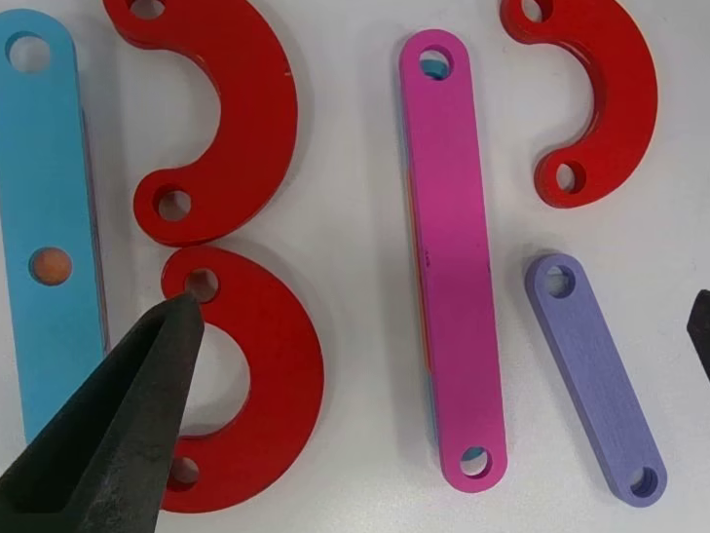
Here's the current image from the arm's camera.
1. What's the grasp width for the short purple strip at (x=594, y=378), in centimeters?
2.0 centimeters
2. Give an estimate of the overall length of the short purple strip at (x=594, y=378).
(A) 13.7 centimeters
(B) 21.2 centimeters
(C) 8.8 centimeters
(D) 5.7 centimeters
C
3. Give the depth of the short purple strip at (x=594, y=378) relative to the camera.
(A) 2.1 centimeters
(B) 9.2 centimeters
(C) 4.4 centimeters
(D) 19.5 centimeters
D
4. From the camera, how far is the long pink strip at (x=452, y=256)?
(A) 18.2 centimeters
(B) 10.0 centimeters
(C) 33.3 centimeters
A
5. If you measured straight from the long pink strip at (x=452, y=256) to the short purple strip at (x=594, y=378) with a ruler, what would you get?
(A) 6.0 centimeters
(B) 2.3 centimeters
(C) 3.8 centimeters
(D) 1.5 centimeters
A
